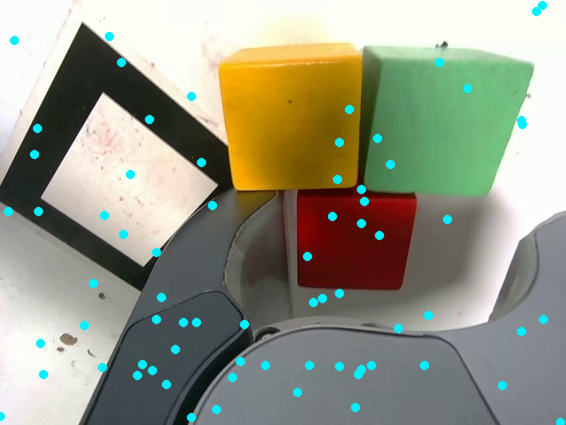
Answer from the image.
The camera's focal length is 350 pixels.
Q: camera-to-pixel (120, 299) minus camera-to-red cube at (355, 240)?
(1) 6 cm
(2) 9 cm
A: 2
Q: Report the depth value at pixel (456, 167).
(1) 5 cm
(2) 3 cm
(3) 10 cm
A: 3
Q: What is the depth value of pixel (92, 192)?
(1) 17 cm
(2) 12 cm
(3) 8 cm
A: 1
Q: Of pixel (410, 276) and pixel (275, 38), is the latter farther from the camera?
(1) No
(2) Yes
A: 1
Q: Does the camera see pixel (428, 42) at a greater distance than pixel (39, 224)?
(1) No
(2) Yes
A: 1
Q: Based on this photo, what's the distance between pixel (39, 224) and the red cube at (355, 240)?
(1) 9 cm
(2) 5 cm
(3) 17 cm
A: 3
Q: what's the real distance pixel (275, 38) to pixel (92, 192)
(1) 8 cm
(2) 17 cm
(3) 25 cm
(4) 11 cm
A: 4
